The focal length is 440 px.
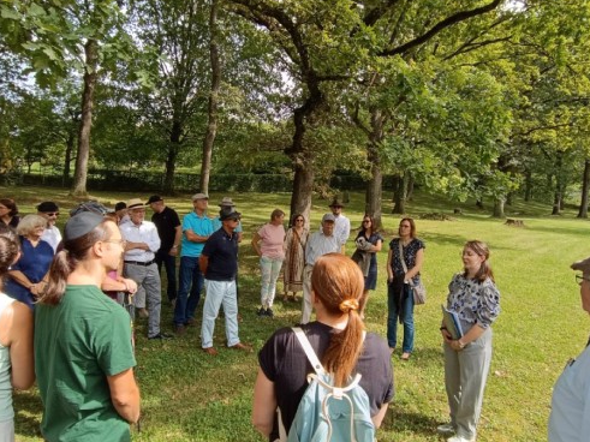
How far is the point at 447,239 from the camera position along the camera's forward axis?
1831cm

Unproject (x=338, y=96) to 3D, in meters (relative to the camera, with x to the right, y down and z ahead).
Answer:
(0.84, -2.41, 8.49)

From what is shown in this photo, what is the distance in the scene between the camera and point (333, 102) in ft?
29.2

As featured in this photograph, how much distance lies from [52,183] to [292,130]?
31.5m

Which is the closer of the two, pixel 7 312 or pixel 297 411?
pixel 297 411

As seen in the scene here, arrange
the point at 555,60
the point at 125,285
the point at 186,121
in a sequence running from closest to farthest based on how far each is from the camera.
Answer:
1. the point at 125,285
2. the point at 555,60
3. the point at 186,121

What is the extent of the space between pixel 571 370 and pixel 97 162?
39294mm

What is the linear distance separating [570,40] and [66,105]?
35.0m

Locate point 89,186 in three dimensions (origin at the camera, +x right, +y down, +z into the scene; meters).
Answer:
(-16.13, -2.70, 34.64)

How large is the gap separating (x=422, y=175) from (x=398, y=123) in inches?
54.3

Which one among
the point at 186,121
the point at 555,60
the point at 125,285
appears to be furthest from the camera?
the point at 186,121

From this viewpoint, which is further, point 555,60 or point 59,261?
point 555,60

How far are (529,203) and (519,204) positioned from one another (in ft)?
13.7

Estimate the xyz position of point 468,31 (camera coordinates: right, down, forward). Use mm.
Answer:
(4547, -4975, 11459)

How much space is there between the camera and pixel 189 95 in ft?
97.8

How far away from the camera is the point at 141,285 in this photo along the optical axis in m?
6.35

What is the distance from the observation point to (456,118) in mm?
6406

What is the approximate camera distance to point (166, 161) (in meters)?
31.0

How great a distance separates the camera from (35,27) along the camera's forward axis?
13.1 feet

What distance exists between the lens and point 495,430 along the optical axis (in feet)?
14.9

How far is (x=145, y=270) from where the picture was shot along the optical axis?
621cm

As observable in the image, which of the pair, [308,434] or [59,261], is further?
[59,261]

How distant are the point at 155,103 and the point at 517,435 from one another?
2961 centimetres
